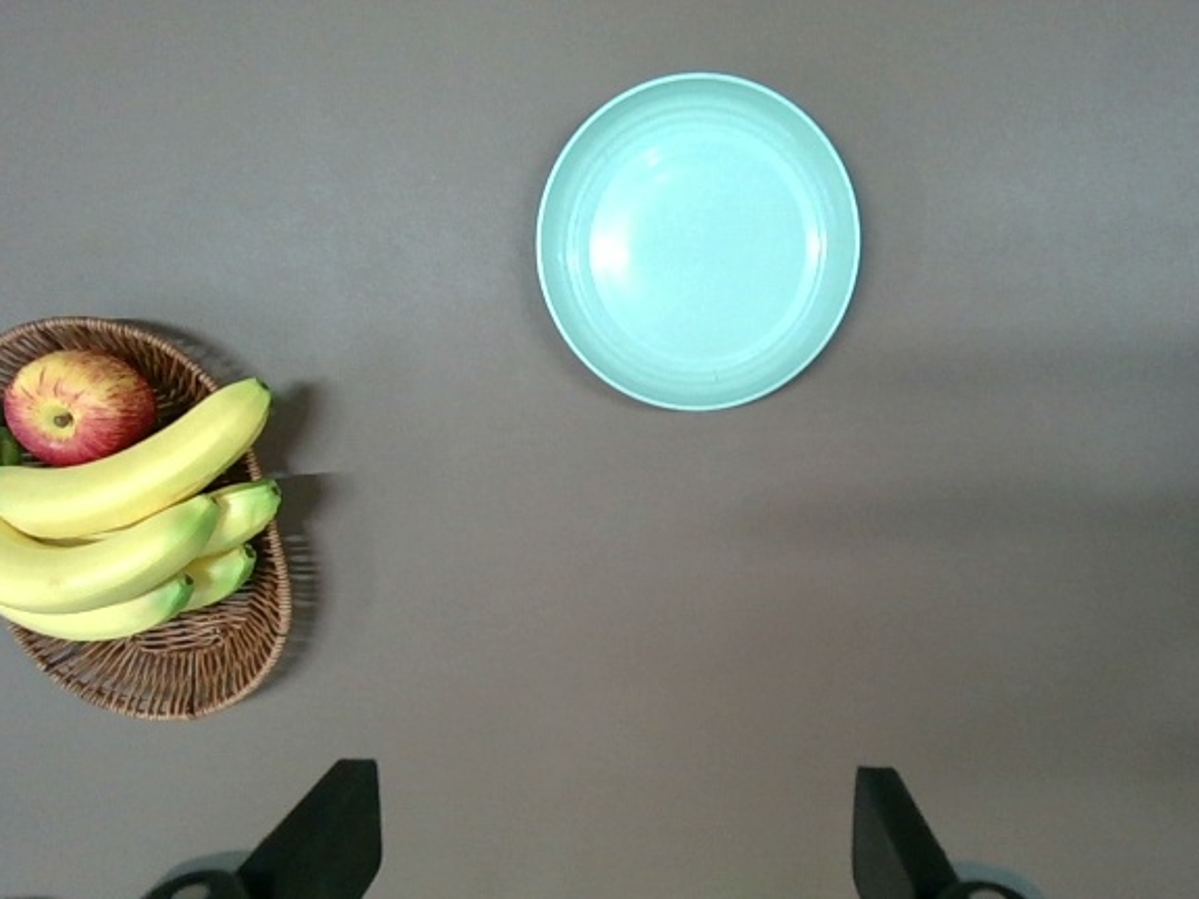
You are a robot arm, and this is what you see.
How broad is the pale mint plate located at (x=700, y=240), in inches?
Approx. 7.9 inches.
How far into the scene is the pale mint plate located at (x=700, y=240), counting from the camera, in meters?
Approx. 0.511 meters.
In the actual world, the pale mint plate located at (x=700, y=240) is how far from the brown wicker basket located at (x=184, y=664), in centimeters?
Approx. 46.9 centimeters.
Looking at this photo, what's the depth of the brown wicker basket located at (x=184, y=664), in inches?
Approx. 22.7 inches.
